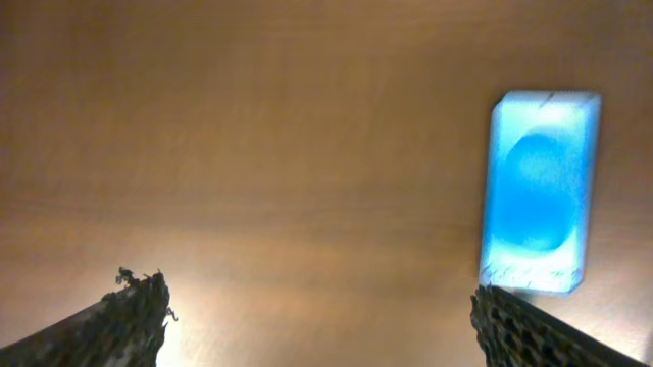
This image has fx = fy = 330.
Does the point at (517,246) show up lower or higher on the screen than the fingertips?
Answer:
higher
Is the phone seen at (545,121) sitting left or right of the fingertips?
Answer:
right
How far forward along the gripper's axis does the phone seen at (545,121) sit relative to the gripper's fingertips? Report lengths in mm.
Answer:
197
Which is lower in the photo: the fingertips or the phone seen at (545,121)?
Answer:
the fingertips
